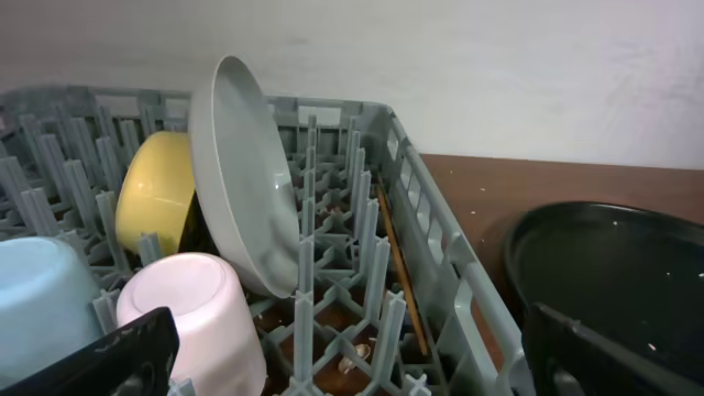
Please report the left/right offset of the pink cup located at [193, 320] from the gripper. Roughly is fine. Reply in plain English. -> Roughly 0.08 metres to the left for the pink cup located at [193, 320].
Along the approach direction, how far must the gripper still advance to reach the pink cup located at [193, 320]? Roughly is fine. Tell me briefly. -> Estimated 0.06 metres.
